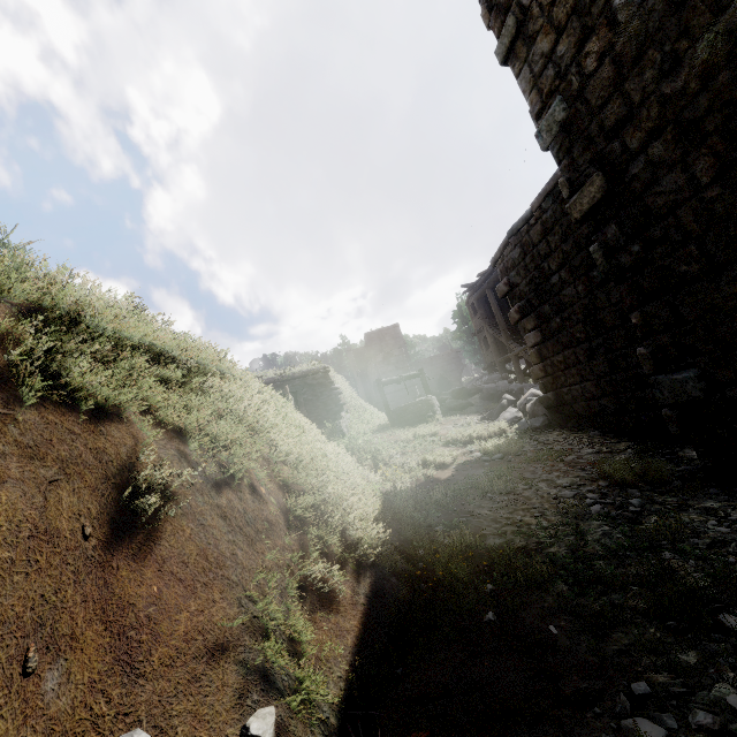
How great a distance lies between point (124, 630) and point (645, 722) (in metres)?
2.37

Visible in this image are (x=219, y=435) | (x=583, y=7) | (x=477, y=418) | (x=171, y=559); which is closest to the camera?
(x=171, y=559)

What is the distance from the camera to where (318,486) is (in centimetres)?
360

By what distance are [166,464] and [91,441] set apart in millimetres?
378

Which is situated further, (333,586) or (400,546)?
(400,546)

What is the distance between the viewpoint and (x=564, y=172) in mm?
5578

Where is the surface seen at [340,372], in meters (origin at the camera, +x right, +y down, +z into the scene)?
(-4.52, 0.65, 59.03)

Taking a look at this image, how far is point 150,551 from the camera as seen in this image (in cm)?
187

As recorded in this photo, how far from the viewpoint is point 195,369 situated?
3.23 meters

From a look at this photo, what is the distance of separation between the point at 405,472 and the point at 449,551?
10.2 feet

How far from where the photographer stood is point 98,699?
54.6 inches

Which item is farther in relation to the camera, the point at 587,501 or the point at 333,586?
the point at 587,501

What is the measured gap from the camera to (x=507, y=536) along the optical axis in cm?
423

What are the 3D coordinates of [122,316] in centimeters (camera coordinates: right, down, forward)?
(-176, -37, 263)

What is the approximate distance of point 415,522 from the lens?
495cm

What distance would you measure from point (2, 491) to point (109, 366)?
1132 mm

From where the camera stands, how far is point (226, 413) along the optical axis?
3.16m

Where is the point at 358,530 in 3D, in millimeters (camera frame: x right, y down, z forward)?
(-90, 1482, 3375)

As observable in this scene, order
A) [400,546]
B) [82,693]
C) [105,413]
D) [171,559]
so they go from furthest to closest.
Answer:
1. [400,546]
2. [105,413]
3. [171,559]
4. [82,693]

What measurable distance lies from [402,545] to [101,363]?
3408mm

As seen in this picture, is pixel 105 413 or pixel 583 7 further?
pixel 583 7

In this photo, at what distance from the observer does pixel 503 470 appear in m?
6.20

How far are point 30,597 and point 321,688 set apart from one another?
151cm
